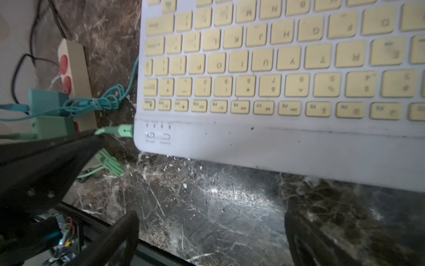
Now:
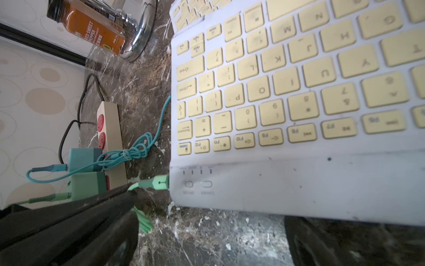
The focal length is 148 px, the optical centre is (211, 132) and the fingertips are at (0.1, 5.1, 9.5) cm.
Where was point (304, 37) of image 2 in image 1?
[260, 25]
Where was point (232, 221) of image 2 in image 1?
[190, 168]
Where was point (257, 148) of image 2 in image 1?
[208, 113]
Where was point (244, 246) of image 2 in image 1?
[196, 185]
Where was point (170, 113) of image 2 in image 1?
[138, 68]
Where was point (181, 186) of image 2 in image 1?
[144, 135]
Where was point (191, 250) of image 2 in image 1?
[156, 188]
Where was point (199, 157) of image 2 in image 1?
[161, 114]
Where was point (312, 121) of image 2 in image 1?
[249, 99]
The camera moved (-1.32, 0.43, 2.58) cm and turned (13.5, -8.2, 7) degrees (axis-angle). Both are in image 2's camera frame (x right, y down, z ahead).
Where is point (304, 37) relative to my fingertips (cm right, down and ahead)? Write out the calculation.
In image 1: (260, 25)
Lens distortion: small
Without the rotation = (260, 25) rotated by (-13.5, 8.2, -7) degrees = (266, 62)
Shift in x = 266 - 304 = -38 px
Pixels from centre = 266 - 211 = 55 px
Depth = (focal length * move right - pixels from centre * move ahead) / shift = (148 * (-1.32) - 55 * 2.58) / (-38) = (-195.36 - 141.9) / (-38) = -337.26 / (-38) = 8.9 cm
Right of the camera ≈ 5.6 cm
Down from the camera ≈ -5.3 cm
From the fingertips = (right, down, depth) - fingertips = (5.6, -5.3, 8.9) - (0.1, 5.1, 9.5) = (5.5, -10.4, -0.6) cm
Would closing now pinch that exact spot? no
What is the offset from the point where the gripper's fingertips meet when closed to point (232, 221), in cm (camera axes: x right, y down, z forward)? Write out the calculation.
In image 1: (190, 168)
Lens distortion: small, but non-square pixels can throw off triangulation
Estimated depth ≈ 13.9 cm
Right of the camera ≈ 2.0 cm
Down from the camera ≈ 7.8 cm
From the fingertips = (right, down, depth) - fingertips = (2.0, 7.8, 13.9) - (0.1, 5.1, 9.5) = (1.9, 2.7, 4.4) cm
Would closing now pinch that exact spot? no
